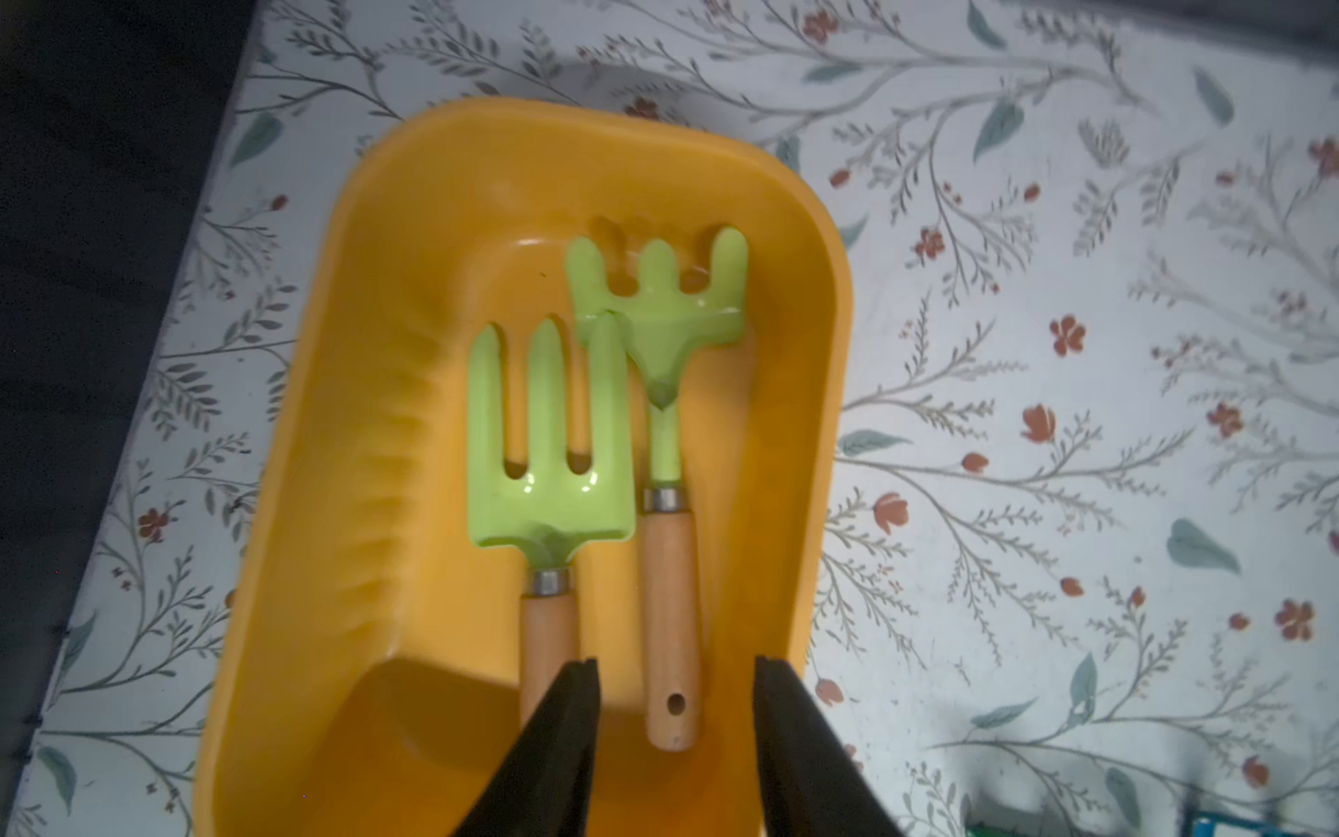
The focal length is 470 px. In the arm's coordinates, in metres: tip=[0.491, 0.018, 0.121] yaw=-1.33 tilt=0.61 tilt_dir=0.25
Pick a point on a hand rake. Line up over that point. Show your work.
Hand rake: pixel (670, 579)
Going straight down, the gripper lands at: (668, 592)
Gap right in the picture ≈ 0.000 m
Gap up in the picture ≈ 0.004 m
Picture right, in the arm's axes = (cos(yaw), sin(yaw)) = (cos(-1.33), sin(-1.33)) = (0.238, -0.971)
Picture up, in the arm's axes = (-sin(yaw), cos(yaw)) = (0.971, 0.238)
Move = gap right × picture right + gap up × picture up = 0.000 × (0.238, -0.971) + 0.004 × (0.971, 0.238) = (0.004, 0.001) m
New position = tip + move = (0.491, 0.018) + (0.004, 0.001) = (0.495, 0.019) m
Length of the move = √(0.004² + 0.001²) = 0.004 m
Already lined up (within 0.02 m)? 0.004 < 0.02, so yes
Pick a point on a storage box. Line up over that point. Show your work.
Storage box: pixel (347, 434)
Going straight down, the gripper lands at: (668, 592)
Gap right in the picture ≈ -0.112 m
Gap up in the picture ≈ 0.054 m
Picture right, in the arm's axes = (cos(yaw), sin(yaw)) = (cos(-1.33), sin(-1.33)) = (0.238, -0.971)
Picture up, in the arm's axes = (-sin(yaw), cos(yaw)) = (0.971, 0.238)
Move = gap right × picture right + gap up × picture up = -0.112 × (0.238, -0.971) + 0.054 × (0.971, 0.238) = (0.026, 0.122) m
New position = tip + move = (0.491, 0.018) + (0.026, 0.122) = (0.517, 0.140) m
Length of the move = √(0.026² + 0.122²) = 0.125 m
Already lined up (within 0.02 m)? 0.125 ≥ 0.02, so no
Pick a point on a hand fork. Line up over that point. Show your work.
Hand fork: pixel (542, 448)
Going straight down, the gripper lands at: (668, 592)
Gap right in the picture ≈ -0.053 m
Gap up in the picture ≈ 0.052 m
Picture right, in the arm's axes = (cos(yaw), sin(yaw)) = (cos(-1.33), sin(-1.33)) = (0.238, -0.971)
Picture up, in the arm's axes = (-sin(yaw), cos(yaw)) = (0.971, 0.238)
Move = gap right × picture right + gap up × picture up = -0.053 × (0.238, -0.971) + 0.052 × (0.971, 0.238) = (0.038, 0.064) m
New position = tip + move = (0.491, 0.018) + (0.038, 0.064) = (0.529, 0.082) m
Length of the move = √(0.038² + 0.064²) = 0.074 m
Already lined up (within 0.02 m)? 0.074 ≥ 0.02, so no
